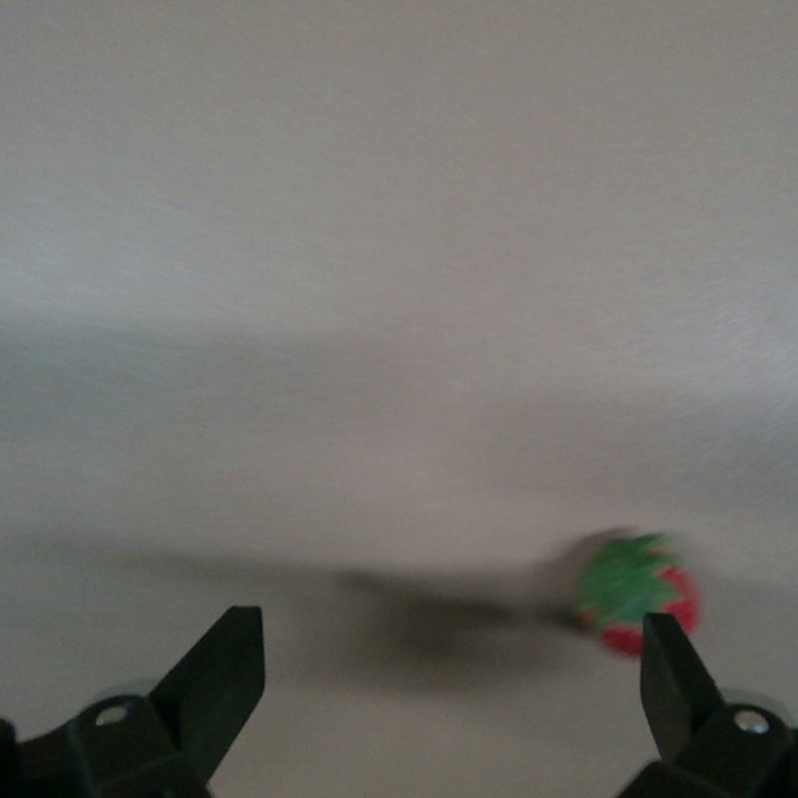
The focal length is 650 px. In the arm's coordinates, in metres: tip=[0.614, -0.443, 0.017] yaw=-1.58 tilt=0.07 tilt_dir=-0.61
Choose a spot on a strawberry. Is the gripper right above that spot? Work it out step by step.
Strawberry: at (637, 589)
Spot straight below the gripper: (455, 622)
Gap right in the picture ≈ 0.047 m
Gap up in the picture ≈ 0.015 m
Picture right, in the arm's axes = (cos(yaw), sin(yaw)) = (cos(-1.58), sin(-1.58)) = (-0.009, -1.000)
Picture up, in the arm's axes = (-sin(yaw), cos(yaw)) = (1.000, -0.009)
Move = gap right × picture right + gap up × picture up = 0.047 × (-0.009, -1.000) + 0.015 × (1.000, -0.009) = (0.015, -0.047) m
Target = tip + move = (0.614, -0.443) + (0.015, -0.047) = (0.629, -0.490) m
Distance to move = √(0.015² + (-0.047)²) = 0.049 m
Lined up (within 0.02 m)? 0.049 ≥ 0.02, so no
